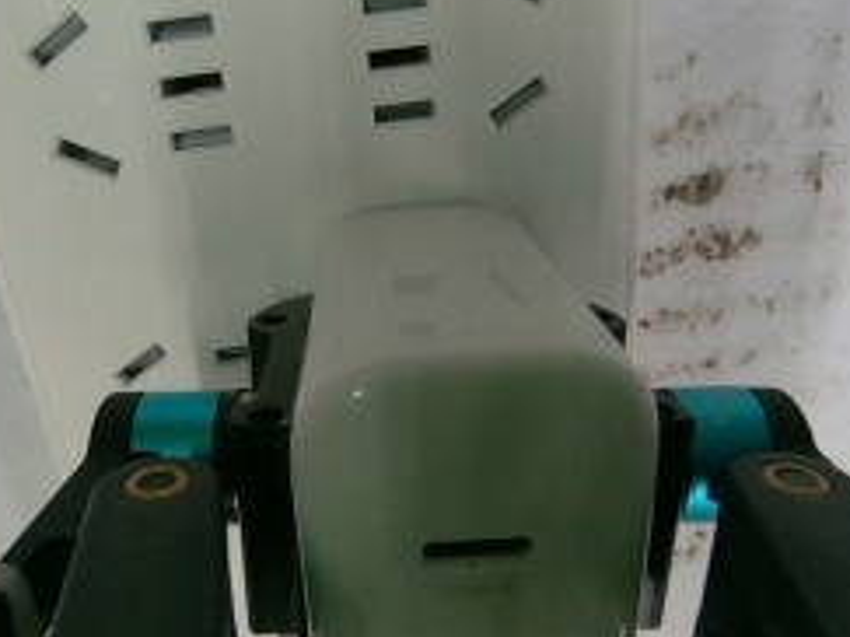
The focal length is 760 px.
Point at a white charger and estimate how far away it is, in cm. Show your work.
Pixel: (466, 523)
Opposite edges: (295, 493), (655, 493)
Size in the image = 655 − 295 = 360 px
Real size ≈ 3.1 cm
Distance from the camera = focal length × real size / size in the image = 760 × 3.1 / 360 = 6.5 cm
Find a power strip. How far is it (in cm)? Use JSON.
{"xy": [299, 138], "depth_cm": 9.4}
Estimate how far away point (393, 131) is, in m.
0.10
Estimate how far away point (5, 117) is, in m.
0.09
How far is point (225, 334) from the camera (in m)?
0.10
